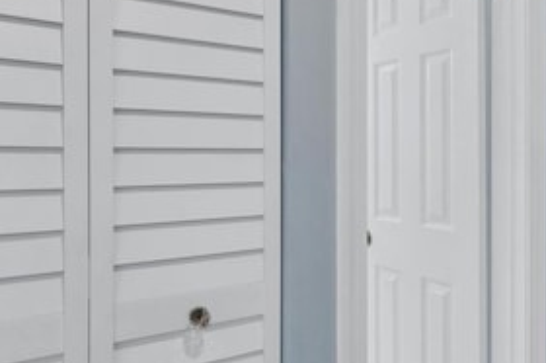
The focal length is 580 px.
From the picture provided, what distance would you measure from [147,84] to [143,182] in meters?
0.18

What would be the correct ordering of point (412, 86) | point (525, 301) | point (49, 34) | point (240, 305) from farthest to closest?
point (412, 86) → point (525, 301) → point (240, 305) → point (49, 34)

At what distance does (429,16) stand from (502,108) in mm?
452

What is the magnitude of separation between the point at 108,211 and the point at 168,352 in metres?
0.29

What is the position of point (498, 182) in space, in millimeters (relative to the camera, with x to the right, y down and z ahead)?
(722, 2, 1785)

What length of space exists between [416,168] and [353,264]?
84 centimetres

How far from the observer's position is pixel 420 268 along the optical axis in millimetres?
2090

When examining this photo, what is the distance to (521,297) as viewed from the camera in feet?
5.72

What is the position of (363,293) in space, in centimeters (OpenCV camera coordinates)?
(22, 26, 136)

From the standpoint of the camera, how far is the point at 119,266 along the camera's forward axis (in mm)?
1097

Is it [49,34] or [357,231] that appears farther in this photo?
[357,231]

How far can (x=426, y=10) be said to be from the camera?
1995mm

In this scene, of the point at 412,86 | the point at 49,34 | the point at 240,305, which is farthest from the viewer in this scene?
the point at 412,86

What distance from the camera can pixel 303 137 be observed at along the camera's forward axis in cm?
127

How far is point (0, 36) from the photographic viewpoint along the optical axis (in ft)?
3.19

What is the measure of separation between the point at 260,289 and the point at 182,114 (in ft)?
1.29

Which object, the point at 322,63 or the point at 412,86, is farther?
the point at 412,86

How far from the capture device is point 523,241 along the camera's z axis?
173 centimetres

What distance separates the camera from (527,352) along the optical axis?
1753mm

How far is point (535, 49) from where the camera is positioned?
1705 mm

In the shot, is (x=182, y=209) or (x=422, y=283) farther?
(x=422, y=283)

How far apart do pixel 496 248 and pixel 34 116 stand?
1.41m

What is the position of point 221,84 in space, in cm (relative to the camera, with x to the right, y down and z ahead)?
(-10, -19, 116)
